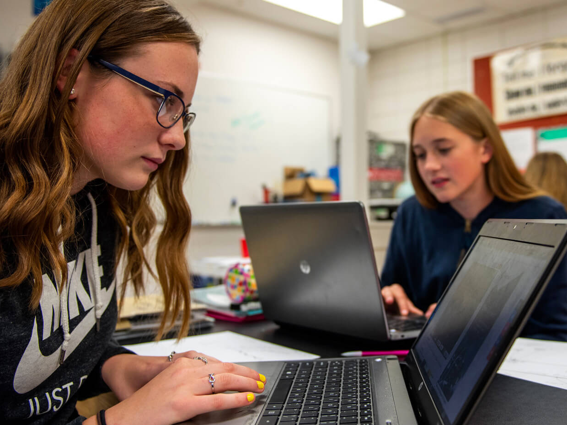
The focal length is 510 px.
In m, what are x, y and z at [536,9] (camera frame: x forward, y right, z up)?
(4.21, 2.11, 1.69)

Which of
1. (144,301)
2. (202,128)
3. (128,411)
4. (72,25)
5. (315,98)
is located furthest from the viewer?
(315,98)

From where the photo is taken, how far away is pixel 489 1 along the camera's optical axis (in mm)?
4082

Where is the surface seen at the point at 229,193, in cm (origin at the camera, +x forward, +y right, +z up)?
(422, -45, 15)

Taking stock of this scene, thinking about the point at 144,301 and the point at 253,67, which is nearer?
the point at 144,301

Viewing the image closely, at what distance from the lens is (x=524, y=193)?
57.8 inches

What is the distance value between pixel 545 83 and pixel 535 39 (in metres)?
0.39

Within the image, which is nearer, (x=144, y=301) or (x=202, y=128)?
(x=144, y=301)

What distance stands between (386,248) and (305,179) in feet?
6.30

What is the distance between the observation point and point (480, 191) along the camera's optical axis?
152 centimetres

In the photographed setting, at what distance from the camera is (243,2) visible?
4211 mm

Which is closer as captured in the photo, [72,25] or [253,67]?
[72,25]

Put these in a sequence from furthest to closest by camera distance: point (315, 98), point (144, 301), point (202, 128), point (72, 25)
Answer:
point (315, 98), point (202, 128), point (144, 301), point (72, 25)

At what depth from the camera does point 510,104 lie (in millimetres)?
4411

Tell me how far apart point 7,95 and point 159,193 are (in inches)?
14.2

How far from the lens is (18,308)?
2.16ft

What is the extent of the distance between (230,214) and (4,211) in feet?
11.8

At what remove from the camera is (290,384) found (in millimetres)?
728

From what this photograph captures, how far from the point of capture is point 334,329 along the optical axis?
3.42 feet

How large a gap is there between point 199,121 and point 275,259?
3.05 metres

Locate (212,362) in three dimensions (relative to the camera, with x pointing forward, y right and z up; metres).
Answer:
(0.72, -0.10, -0.21)

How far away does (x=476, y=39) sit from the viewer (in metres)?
4.60

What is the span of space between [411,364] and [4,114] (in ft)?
2.24
